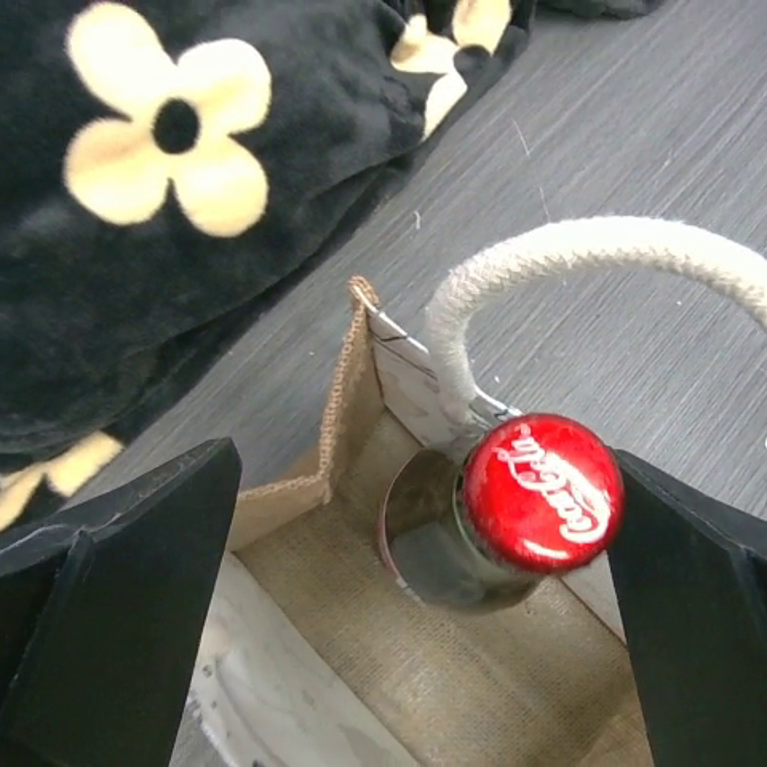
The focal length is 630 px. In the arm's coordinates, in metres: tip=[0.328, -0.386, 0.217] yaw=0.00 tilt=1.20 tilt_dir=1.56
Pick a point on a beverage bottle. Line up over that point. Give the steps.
Beverage bottle: at (542, 492)
Spot straight below the gripper: (403, 533)
Offset right in the image ≈ 0.019 m
Offset up in the image ≈ -0.016 m (as if seen from straight overhead; perspective puts the point's pixel above the landing spot)
Image right, in the arm's axes = (cos(yaw), sin(yaw)) = (cos(0.00), sin(0.00)) = (1.000, 0.000)
Image up, in the arm's axes = (-sin(yaw), cos(yaw)) = (0.000, 1.000)
Move = offset right × image right + offset up × image up = 0.019 × (1.000, 0.000) + (-0.016) × (0.000, 1.000) = (0.019, -0.016) m
New position = tip + move = (0.328, -0.386) + (0.019, -0.016) = (0.347, -0.402) m
Length of the move = √(0.019² + (-0.016)²) = 0.025 m
Lined up to begin with (within 0.02 m)? 0.025 ≥ 0.02, so no
